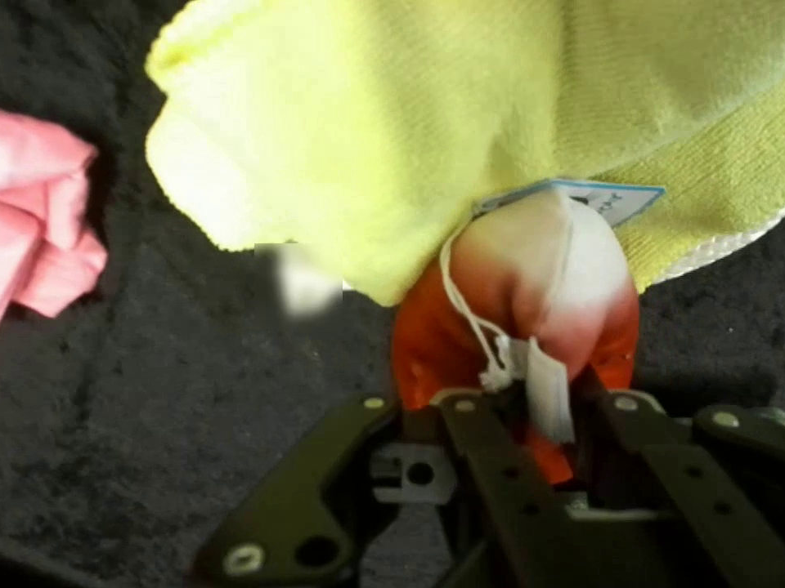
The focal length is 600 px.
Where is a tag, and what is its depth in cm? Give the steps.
Position in the image: (547, 372)
Opposite edges: (542, 351), (554, 441)
Size in pixels = √((554 - 542)² + (441 - 351)²) = 91 px
True size ≈ 2.0 cm
Depth = focal length · true size / size in pixels = 600 · 2.0 / 91 = 13.2 cm
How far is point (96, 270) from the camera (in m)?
0.21
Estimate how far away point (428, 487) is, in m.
0.12
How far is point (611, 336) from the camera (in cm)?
14.6
